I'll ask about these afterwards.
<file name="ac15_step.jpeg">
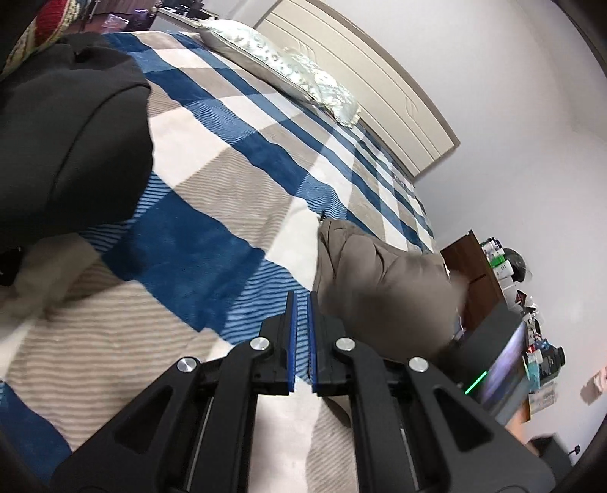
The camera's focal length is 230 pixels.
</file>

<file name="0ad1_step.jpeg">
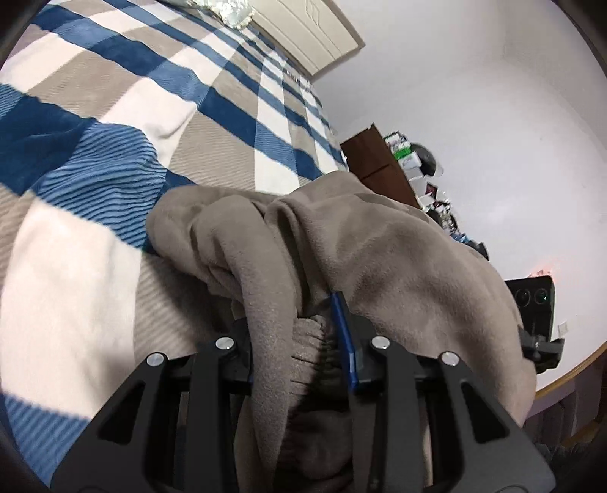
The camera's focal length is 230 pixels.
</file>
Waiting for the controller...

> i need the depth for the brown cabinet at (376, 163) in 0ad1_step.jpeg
Approx. 127.5 cm
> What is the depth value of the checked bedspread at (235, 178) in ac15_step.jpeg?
Approx. 36.2 cm
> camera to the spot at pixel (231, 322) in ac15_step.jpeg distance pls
Approx. 22.2 cm
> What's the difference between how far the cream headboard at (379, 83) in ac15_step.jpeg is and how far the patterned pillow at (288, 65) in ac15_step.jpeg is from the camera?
Approx. 50.4 cm
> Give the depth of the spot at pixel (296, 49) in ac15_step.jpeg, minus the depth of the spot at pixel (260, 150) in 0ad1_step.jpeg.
70.6 cm
